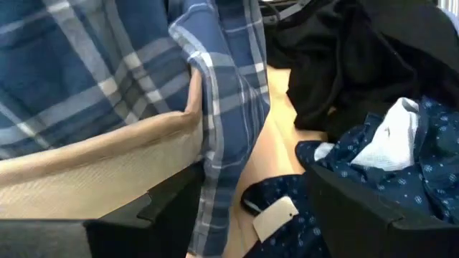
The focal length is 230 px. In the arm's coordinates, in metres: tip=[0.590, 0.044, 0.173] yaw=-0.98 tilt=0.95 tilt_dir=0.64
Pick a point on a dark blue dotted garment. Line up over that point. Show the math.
Dark blue dotted garment: at (421, 186)
Where the gripper would land: (252, 233)
Offset right in the picture: about 0.117 m
Offset up in the picture: about 0.012 m
Picture right, in the arm's axes = (cos(yaw), sin(yaw)) = (cos(-0.98), sin(-0.98)) = (0.557, -0.830)
Picture up, in the arm's axes = (-sin(yaw), cos(yaw)) = (0.830, 0.557)
Move = offset right * picture right + offset up * picture up = 0.117 * (0.557, -0.830) + 0.012 * (0.830, 0.557) = (0.075, -0.090) m
Goal = tip + move = (0.590, 0.044) + (0.075, -0.090) = (0.665, -0.046) m
Distance to move = sqrt(0.075^2 + (-0.090)^2) = 0.117 m
Lined up to begin with (within 0.02 m)? 0.117 >= 0.02, so no
